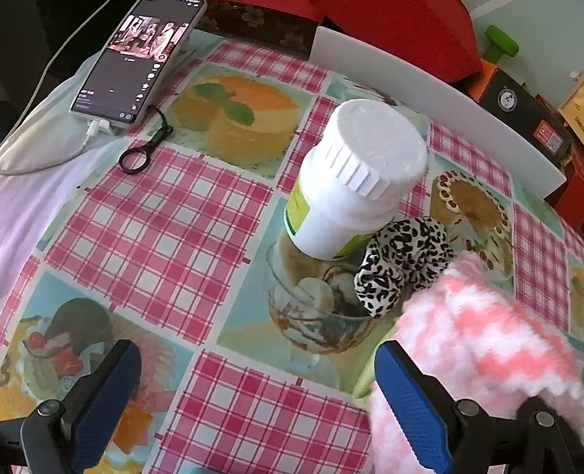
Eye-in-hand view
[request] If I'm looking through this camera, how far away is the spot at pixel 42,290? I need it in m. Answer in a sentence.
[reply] That's 0.147 m.
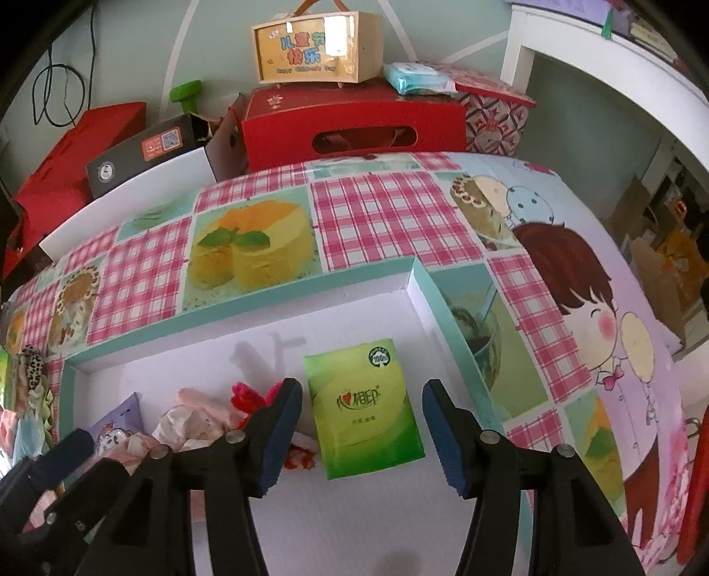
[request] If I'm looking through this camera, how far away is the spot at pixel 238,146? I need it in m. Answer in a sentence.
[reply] That's 0.360 m.
